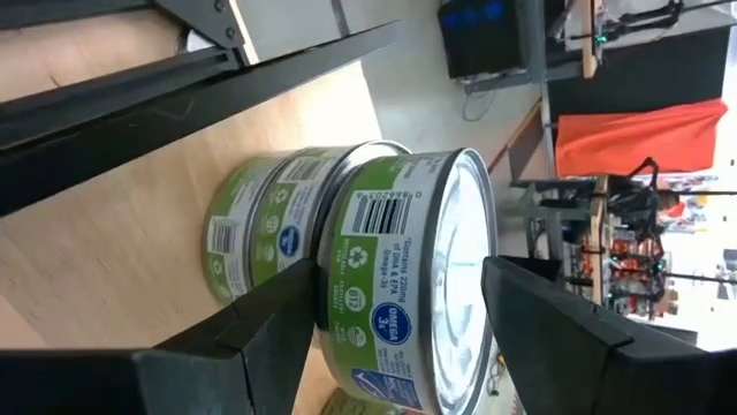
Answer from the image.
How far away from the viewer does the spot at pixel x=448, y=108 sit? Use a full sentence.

In this image, the depth of the spot at pixel x=448, y=108 is roughly 263.0 cm.

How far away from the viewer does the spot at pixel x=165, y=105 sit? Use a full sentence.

In this image, the depth of the spot at pixel x=165, y=105 is roughly 11.0 cm.

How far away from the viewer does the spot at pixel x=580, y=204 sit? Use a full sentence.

In this image, the depth of the spot at pixel x=580, y=204 is roughly 365.8 cm.

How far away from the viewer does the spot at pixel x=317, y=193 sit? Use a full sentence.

In this image, the depth of the spot at pixel x=317, y=193 is roughly 12.1 cm.

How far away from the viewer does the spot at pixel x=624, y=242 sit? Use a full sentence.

In this image, the depth of the spot at pixel x=624, y=242 is roughly 381.6 cm.

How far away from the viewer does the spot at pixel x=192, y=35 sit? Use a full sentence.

In this image, the depth of the spot at pixel x=192, y=35 is roughly 27.4 cm.

